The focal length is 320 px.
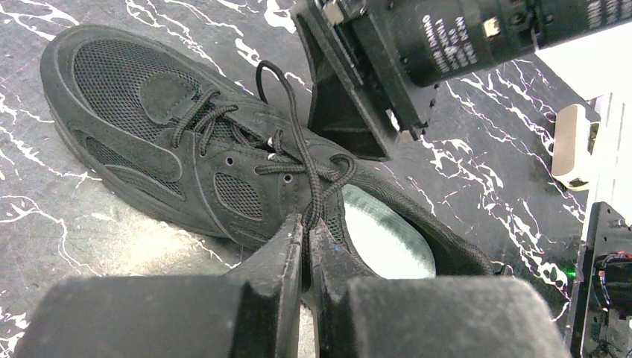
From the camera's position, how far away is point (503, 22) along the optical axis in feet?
0.435

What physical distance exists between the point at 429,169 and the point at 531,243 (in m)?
0.146

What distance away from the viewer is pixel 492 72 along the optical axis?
15.25 inches

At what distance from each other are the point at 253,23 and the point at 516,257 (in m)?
0.342

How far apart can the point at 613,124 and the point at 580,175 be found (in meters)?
0.184

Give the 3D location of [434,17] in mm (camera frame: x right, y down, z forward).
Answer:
(56, -74, 143)

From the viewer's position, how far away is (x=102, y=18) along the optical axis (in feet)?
0.766

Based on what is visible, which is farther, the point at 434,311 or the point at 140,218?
the point at 140,218

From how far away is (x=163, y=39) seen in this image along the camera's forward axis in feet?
0.807

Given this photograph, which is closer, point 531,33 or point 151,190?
point 531,33

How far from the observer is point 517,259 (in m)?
0.328

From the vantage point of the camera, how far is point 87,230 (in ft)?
0.651

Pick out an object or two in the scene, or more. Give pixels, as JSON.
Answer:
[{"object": "black lace", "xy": [298, 142]}]

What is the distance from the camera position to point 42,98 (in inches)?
8.15

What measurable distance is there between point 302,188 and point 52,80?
126 mm

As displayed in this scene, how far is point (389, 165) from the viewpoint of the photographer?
29.6 centimetres

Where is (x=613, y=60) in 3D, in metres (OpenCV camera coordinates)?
(0.415, -0.167, 0.436)

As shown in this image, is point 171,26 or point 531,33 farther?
point 171,26
